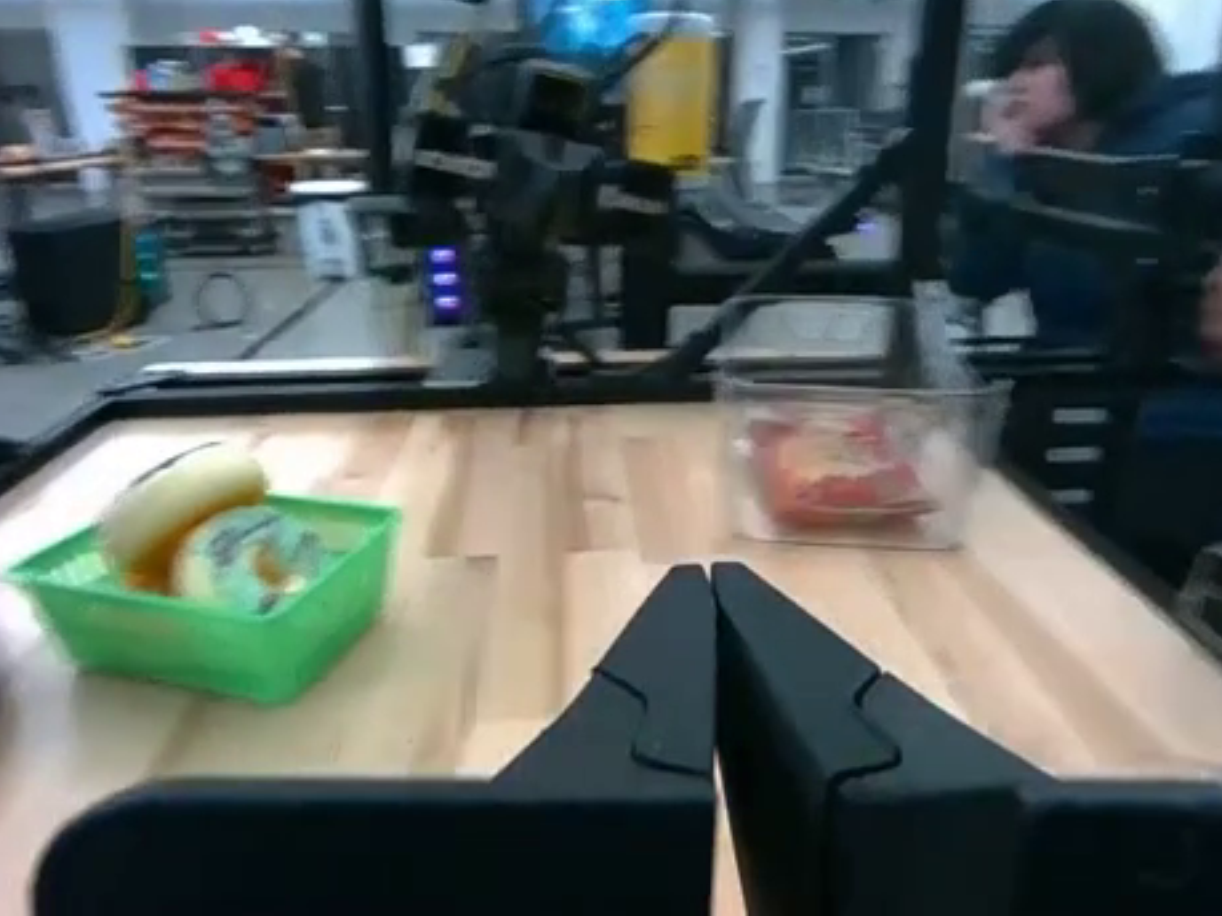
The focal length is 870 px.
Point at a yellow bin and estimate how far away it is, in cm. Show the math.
Location: (669, 99)
Endpoints: (629, 93), (717, 93)
Size in the image = 717 − 629 = 88 px
True size ≈ 11.1 cm
Depth = focal length × true size / size in the image = 870 × 11.1 / 88 = 109.7 cm
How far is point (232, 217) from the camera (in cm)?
486.6
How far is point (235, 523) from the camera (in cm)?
41.7
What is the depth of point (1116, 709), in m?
0.388
